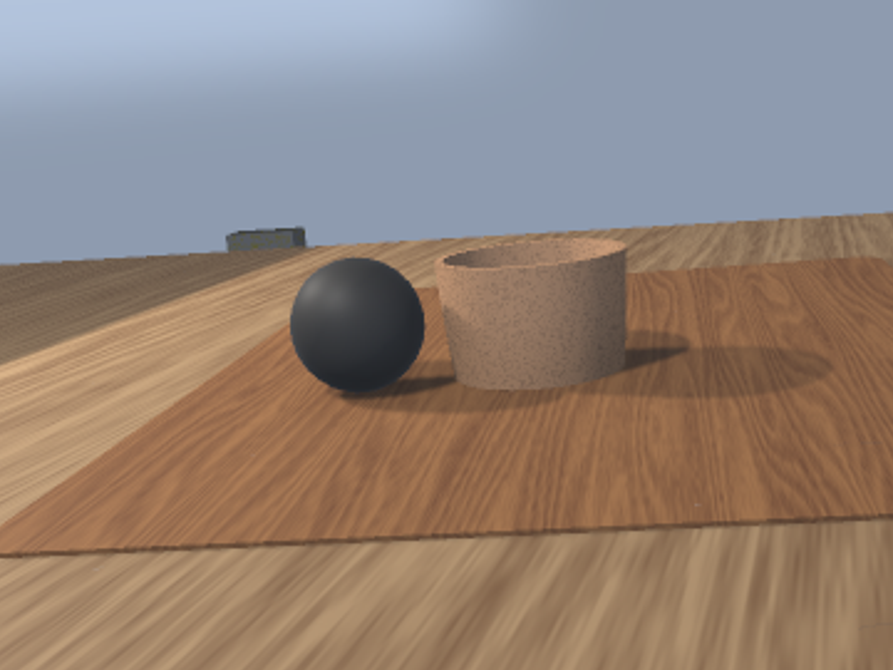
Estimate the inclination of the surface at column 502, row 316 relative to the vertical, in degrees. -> around 4 deg
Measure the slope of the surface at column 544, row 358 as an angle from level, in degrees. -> around 85 deg
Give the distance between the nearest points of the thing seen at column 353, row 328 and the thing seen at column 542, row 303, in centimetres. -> around 1 centimetre
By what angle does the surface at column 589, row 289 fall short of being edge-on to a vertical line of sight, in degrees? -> around 4 deg
